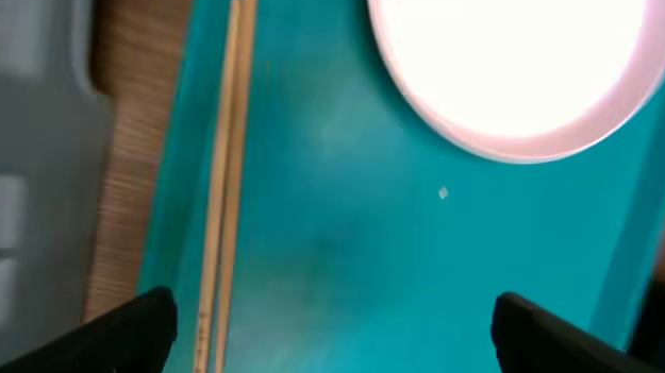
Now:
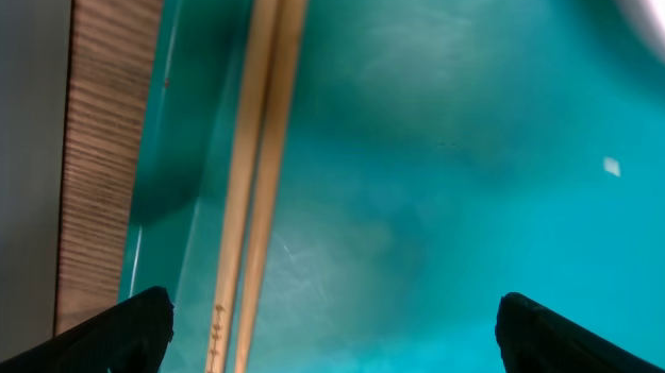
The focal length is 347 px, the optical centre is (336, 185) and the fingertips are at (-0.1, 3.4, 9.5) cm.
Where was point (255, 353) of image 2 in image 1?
[229, 350]
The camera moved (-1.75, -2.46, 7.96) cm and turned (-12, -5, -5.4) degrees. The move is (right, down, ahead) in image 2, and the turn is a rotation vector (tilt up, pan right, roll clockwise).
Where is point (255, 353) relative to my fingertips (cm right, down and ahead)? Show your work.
Match in image 1: (229, 350)
Lens distortion: small
Corrected for the turn = (229, 350) rotated by (12, 5, 5.4) degrees = (257, 257)
Parallax in y = 257 − 353 = -96 px
Pixels from centre = 257 − 185 = 72 px
Depth = (focal length × move down − pixels from centre × move ahead) / parallax = (347 × (-2.46) − 72 × 7.96) / (-96) = (-853.62 − 573.12) / (-96) = -1426.74 / (-96) = 14.9 cm
Right of the camera = (x − centre x) × depth / focal length = (255 − 336) × 14.9 / 347 = -3.5 cm
Down from the camera = (y − centre y) × depth / focal length = (353 − 185) × 14.9 / 347 = 7.2 cm
From the fingertips = (right, down, depth) − fingertips = (-3.5, 7.2, 14.9) − (-0.1, 3.4, 9.5) = (-3.4, 3.8, 5.4) cm
Would closing now pinch that exact spot? no
